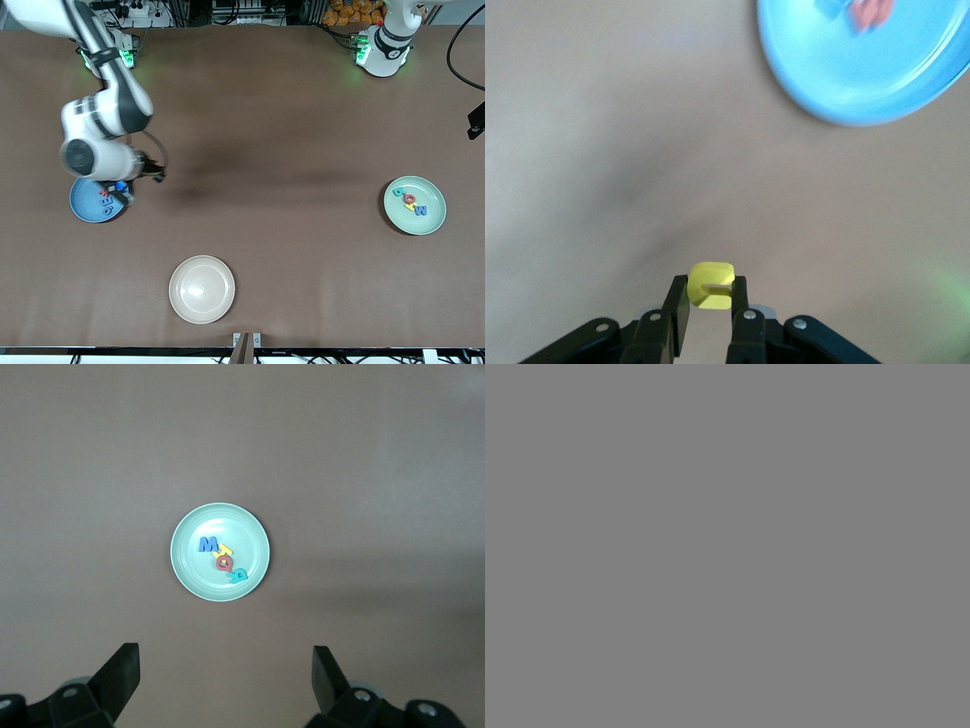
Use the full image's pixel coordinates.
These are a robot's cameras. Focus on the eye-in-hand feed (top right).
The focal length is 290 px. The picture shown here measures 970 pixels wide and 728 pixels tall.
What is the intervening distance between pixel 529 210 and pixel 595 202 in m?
0.065

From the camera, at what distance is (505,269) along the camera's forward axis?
1.047ft

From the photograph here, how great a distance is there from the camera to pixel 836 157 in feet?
0.982

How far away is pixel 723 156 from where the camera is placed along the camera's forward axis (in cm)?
28.6

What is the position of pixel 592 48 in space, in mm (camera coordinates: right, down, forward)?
(-110, -108, 234)

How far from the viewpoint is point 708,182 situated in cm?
29.7

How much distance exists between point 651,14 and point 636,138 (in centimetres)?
10.3

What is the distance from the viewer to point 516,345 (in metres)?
0.372

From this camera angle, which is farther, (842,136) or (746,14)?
(842,136)

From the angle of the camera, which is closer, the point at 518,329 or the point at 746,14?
the point at 746,14

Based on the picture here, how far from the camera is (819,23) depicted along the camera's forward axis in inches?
9.30

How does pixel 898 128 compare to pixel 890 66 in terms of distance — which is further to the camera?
pixel 898 128

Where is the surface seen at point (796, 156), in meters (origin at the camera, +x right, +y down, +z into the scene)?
(0.068, -0.027, 0.294)

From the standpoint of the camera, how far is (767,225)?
1.079ft

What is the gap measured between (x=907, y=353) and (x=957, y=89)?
41.6cm

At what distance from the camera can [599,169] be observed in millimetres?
280

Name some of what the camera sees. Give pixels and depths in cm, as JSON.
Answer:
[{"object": "small yellow letter", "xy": [710, 285], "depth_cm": 14.5}]

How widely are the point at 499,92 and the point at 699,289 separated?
9.40 inches
